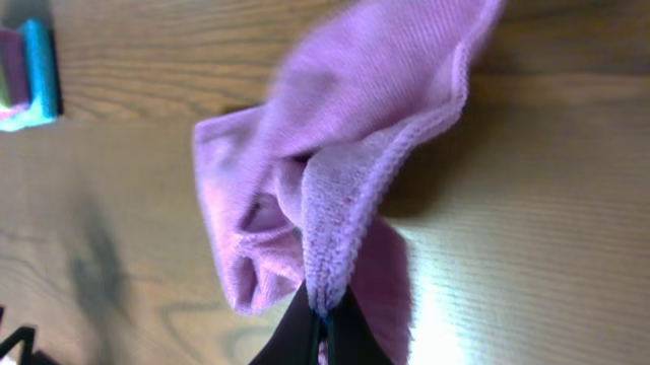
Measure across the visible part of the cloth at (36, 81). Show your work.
Physical span ~ 13.1 cm
Edges: (27, 126), (47, 30)
Span in pixels = sqrt((47 - 27)**2 + (126 - 30)**2) = 98 px
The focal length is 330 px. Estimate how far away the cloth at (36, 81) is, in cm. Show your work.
Depth = focal length * physical span / span in pixels = 330 * 13.1 / 98 = 44.1 cm
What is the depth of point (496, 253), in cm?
19.3
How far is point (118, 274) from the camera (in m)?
0.402
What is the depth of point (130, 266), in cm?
38.7
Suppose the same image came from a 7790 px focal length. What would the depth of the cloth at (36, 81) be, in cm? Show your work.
Depth = focal length * physical span / span in pixels = 7790 * 13.1 / 98 = 1041.3 cm
